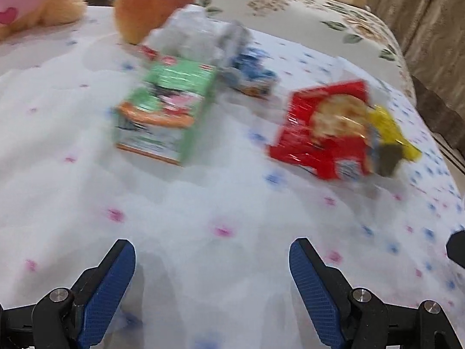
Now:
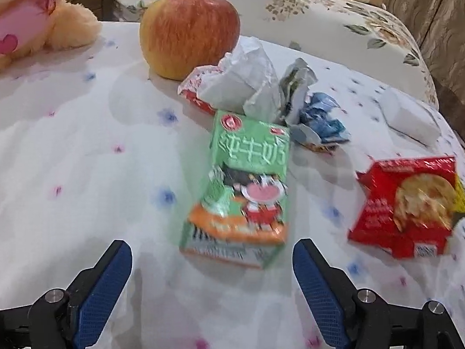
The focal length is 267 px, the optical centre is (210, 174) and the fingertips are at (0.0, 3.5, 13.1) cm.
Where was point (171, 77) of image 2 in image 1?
[137, 42]
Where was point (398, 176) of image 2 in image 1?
[314, 101]
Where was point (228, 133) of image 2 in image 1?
[164, 67]
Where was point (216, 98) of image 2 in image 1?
[159, 45]
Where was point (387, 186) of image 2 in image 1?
[303, 110]
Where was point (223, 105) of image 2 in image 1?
[164, 50]
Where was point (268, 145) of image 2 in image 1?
[194, 74]
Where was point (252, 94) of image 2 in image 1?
[186, 40]
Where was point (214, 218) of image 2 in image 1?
[139, 111]
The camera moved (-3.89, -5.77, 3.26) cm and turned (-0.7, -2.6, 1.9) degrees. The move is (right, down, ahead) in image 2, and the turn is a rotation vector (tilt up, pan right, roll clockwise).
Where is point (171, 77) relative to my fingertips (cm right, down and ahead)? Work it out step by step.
Match in image 1: (137, 42)
Lens distortion: too large to triangulate
Depth ≈ 22.5 cm
Right of the camera ≈ -3.4 cm
Down from the camera ≈ -8.7 cm
From the fingertips = (right, down, depth) - fingertips = (-3.4, -8.7, 22.5) - (0.0, 3.5, 13.1) = (-3.4, -12.2, 9.4) cm
Between the fingers? no
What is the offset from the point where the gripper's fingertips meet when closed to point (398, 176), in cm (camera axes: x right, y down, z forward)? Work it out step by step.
Match in image 1: (314, 101)
Lens distortion: too large to triangulate
Depth ≈ 13.7 cm
Right of the camera ≈ 11.9 cm
Down from the camera ≈ 0.1 cm
From the fingertips = (right, down, depth) - fingertips = (11.9, 0.1, 13.7) - (0.0, 3.5, 13.1) = (11.9, -3.4, 0.6) cm
Between the fingers? no
